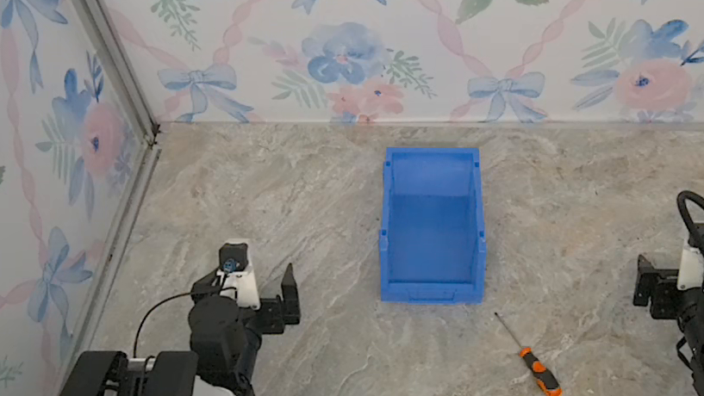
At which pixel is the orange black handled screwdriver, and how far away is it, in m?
(534, 365), 0.916 m
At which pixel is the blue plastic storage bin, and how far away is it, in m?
(432, 244), 1.086 m
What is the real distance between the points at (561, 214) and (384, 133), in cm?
36.6
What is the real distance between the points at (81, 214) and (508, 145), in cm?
74.8
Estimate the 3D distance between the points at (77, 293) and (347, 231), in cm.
44.2
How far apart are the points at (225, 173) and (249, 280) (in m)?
0.391
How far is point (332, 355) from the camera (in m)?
0.937
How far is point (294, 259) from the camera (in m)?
1.041
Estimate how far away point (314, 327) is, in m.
0.966
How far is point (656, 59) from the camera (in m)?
1.144
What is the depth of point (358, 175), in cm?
115.0
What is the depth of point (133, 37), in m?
1.106
